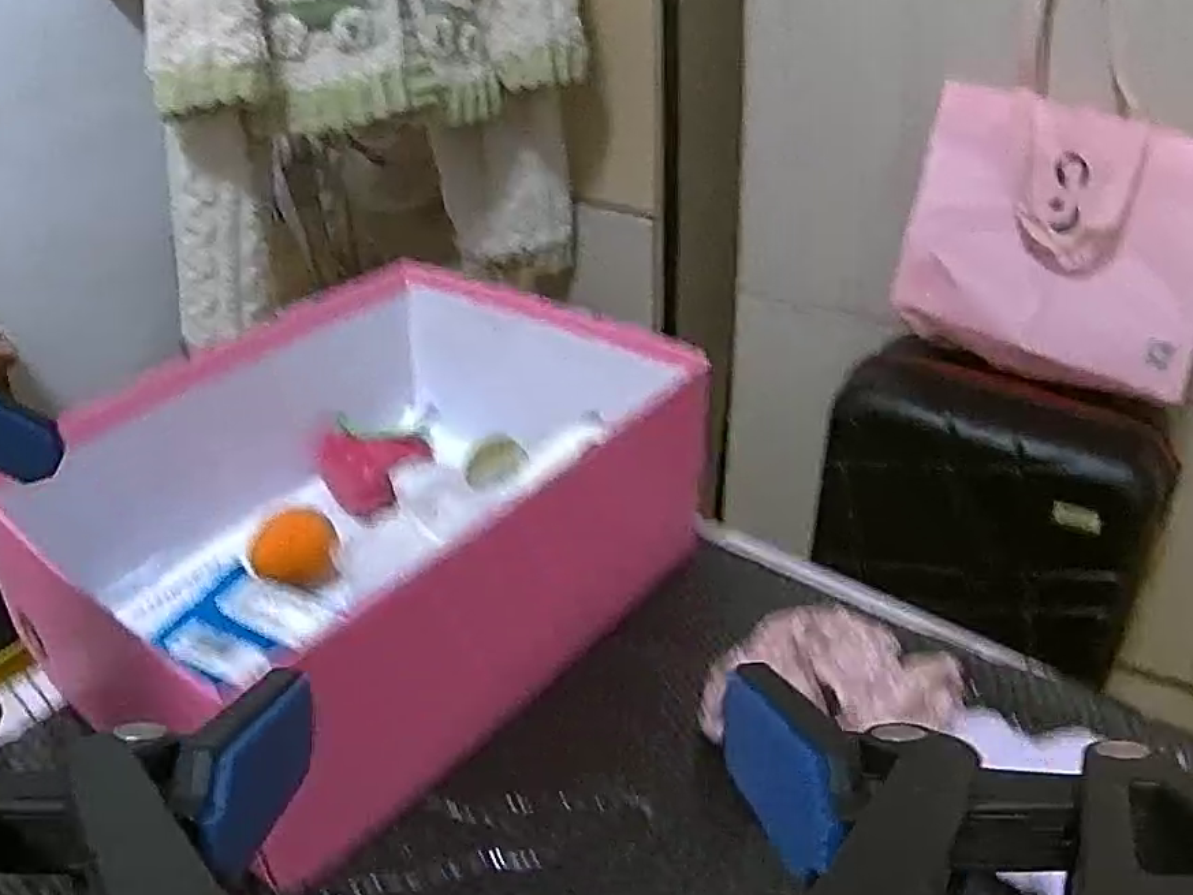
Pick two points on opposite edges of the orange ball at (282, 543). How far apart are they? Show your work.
Real size: about 4.4 cm
Opposite edges: (251, 537), (338, 555)
Size in the image = sqrt((338 - 251)^2 + (555 - 537)^2) = 89 px
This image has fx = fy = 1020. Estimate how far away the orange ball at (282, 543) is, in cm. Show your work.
Distance = focal length * real size / size in the image = 1020 * 4.4 / 89 = 50.4 cm
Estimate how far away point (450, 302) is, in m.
0.569
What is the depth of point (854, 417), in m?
0.983
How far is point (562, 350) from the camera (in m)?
0.526
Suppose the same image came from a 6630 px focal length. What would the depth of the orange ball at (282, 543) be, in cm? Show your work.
Distance = focal length * real size / size in the image = 6630 * 4.4 / 89 = 327.8 cm
